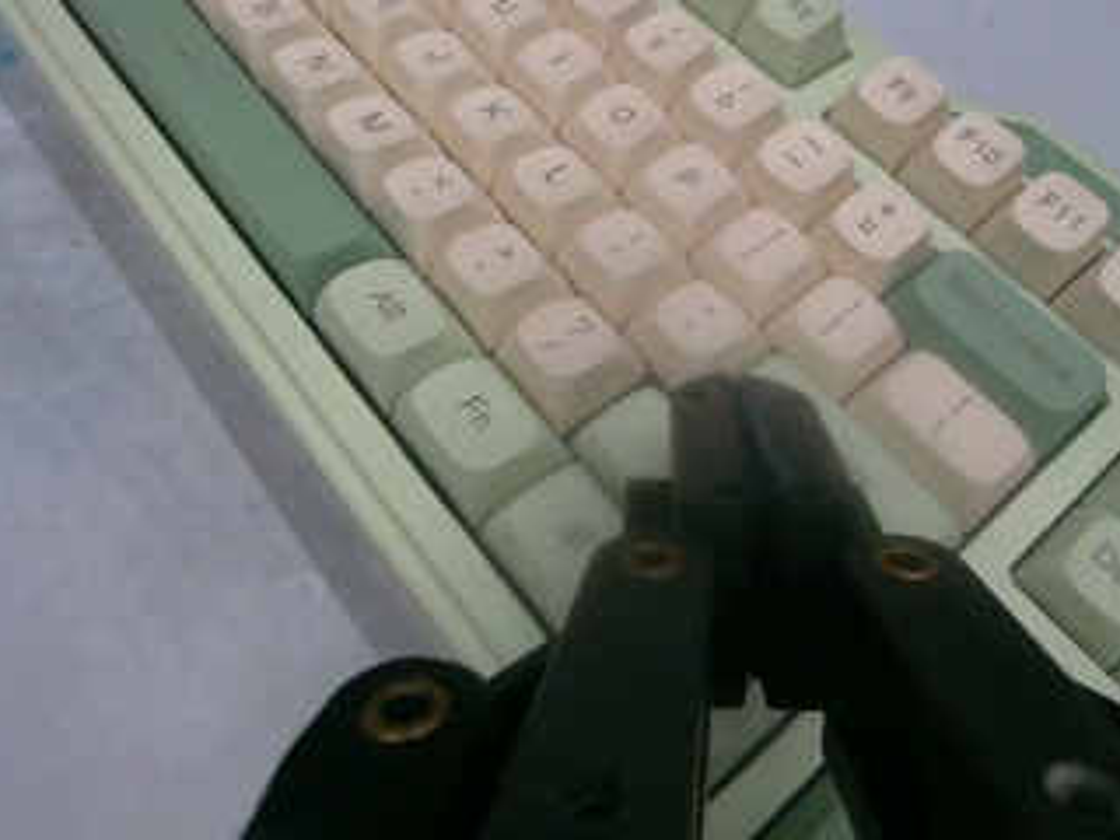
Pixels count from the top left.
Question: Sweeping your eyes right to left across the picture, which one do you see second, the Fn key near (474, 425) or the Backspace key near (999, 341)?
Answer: the Fn key

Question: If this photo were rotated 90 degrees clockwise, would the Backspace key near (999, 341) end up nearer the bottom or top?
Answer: bottom

